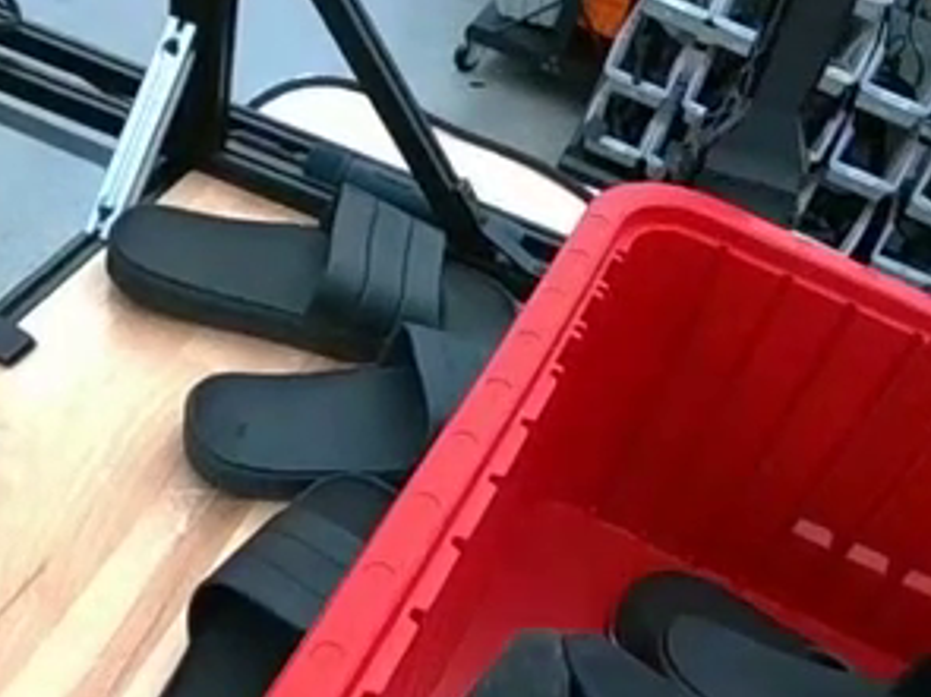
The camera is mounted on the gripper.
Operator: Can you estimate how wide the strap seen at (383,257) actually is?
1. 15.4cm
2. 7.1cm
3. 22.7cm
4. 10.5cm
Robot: 2.
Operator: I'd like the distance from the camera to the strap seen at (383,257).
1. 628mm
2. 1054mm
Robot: 1.
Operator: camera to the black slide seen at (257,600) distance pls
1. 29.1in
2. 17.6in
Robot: 2.
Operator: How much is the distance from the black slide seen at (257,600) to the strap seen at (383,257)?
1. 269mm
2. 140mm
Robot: 1.
